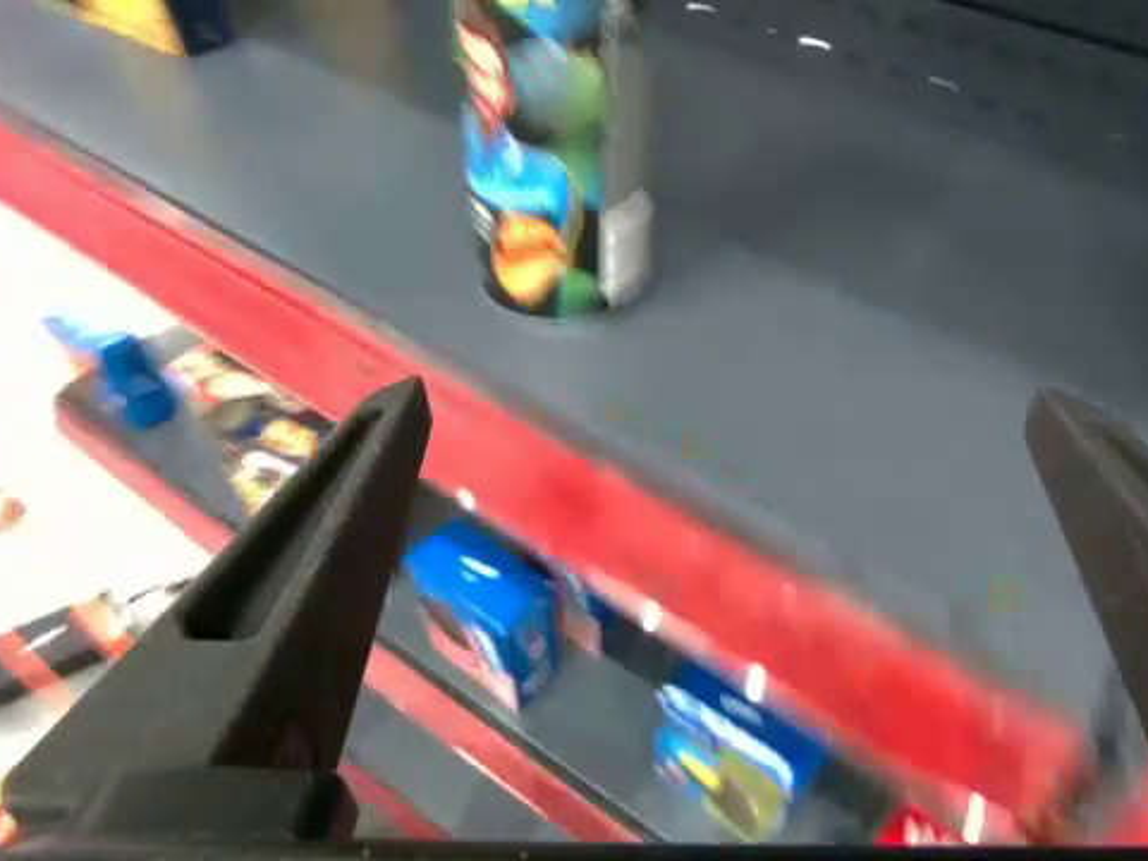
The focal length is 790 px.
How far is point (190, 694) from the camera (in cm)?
7.0
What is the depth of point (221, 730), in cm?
6.7
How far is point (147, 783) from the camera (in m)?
0.062
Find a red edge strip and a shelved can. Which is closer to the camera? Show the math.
Red edge strip: at (568, 809), depth: about 55.7 cm
Shelved can: at (556, 106), depth: about 22.5 cm
Comparison: 22.5 < 55.7
Closer to the camera: shelved can
